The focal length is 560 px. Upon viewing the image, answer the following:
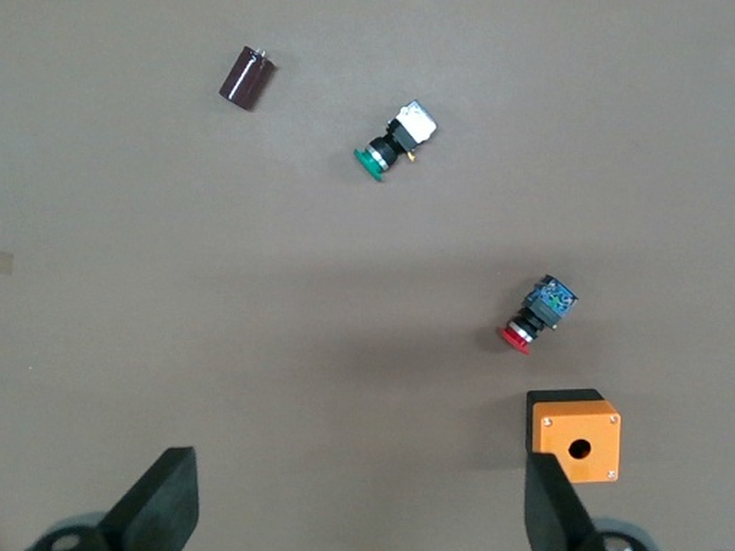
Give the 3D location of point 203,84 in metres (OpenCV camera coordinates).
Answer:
(-0.159, -0.186, 0.547)

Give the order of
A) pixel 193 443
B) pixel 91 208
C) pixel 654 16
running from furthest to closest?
pixel 193 443 > pixel 91 208 > pixel 654 16

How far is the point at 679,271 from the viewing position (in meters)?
0.555

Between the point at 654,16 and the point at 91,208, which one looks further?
the point at 91,208

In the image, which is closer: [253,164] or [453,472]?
[253,164]

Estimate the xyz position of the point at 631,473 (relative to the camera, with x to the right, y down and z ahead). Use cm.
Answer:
(29.0, 21.8, 60.1)

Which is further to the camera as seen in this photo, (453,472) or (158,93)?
(453,472)

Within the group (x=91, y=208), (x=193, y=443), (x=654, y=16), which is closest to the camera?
(x=654, y=16)

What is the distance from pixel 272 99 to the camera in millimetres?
546

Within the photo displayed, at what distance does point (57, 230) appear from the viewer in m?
0.584

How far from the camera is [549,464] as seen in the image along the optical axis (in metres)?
0.137

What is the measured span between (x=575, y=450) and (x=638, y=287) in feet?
0.585

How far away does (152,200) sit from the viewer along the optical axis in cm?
57.2

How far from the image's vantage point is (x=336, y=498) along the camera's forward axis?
2.053ft

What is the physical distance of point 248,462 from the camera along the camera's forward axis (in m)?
0.623

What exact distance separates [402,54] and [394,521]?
1.627 ft

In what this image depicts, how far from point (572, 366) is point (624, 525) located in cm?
19.7

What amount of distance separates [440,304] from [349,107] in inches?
8.55

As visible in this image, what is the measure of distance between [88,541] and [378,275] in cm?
46.9

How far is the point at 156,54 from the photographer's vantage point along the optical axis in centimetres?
54.4

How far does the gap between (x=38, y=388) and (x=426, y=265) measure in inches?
17.07

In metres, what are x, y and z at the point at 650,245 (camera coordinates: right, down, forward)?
(0.289, -0.031, 0.551)

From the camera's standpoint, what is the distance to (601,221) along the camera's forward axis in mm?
550
